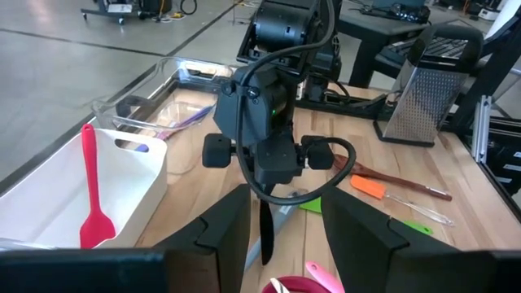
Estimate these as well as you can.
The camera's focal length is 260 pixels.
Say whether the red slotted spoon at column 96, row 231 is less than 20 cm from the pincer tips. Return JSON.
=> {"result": false}
